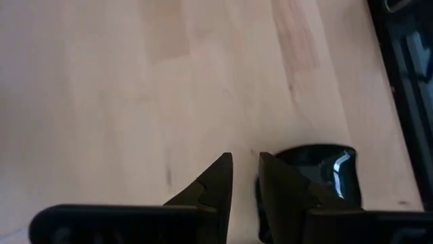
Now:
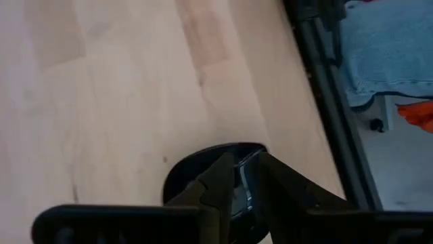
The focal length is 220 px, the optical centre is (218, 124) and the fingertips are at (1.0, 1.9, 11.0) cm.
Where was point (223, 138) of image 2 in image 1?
[309, 138]
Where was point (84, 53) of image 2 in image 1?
[188, 51]
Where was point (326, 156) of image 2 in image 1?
[406, 165]
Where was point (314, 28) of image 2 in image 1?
[405, 45]
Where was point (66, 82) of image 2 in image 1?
[170, 77]
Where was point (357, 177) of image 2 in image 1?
out of view
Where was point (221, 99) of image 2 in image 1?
[309, 103]
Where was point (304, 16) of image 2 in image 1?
[396, 35]
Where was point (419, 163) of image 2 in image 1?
out of view
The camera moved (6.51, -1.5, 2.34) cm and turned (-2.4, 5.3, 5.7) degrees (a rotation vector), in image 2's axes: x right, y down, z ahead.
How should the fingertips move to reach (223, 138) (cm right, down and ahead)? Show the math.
In image 1: (309, 138)
Lens distortion: small
With the camera's turn undone = (309, 138) rotated by (2.4, -5.3, -5.7) degrees = (286, 121)
Disparity in x = 286 - 223 = 63 px
Pixels from centre = 286 - 218 = 68 px
Depth = (focal length · move right - pixels from centre · move ahead) / disparity = (220 · 6.51 - 68 · 2.34) / 63 = (1432.2 - 159.12) / 63 = 1273.08 / 63 = 20.2 cm
Right of the camera = (x - centre x) · depth / focal length = (223 - 218) · 20.2 / 220 = 0.5 cm
Down from the camera = (y - centre y) · depth / focal length = (138 - 124) · 20.2 / 220 = 1.3 cm
From the fingertips = (right, down, depth) - fingertips = (0.5, 1.3, 20.2) - (1.0, 1.9, 11.0) = (-0.5, -0.6, 9.2) cm
If I closed now, would that point be between the fingertips? no
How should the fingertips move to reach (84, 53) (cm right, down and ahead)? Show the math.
In image 1: (188, 51)
Lens distortion: small
With the camera's turn undone = (188, 51) rotated by (2.4, -5.3, -5.7) degrees = (158, 44)
Disparity in x = 158 - 84 = 74 px
Pixels from centre = 158 - 218 = -60 px
Depth = (focal length · move right - pixels from centre · move ahead) / disparity = (220 · 6.51 - (-60) · 2.34) / 74 = (1432.2 - (-140.4)) / 74 = 1572.6 / 74 = 21.3 cm
Right of the camera ≈ -13.2 cm
Down from the camera ≈ -6.9 cm
From the fingertips = (right, down, depth) - fingertips = (-13.2, -6.9, 21.3) - (1.0, 1.9, 11.0) = (-14.2, -8.8, 10.3) cm
If I closed now, would that point be between the fingertips? no
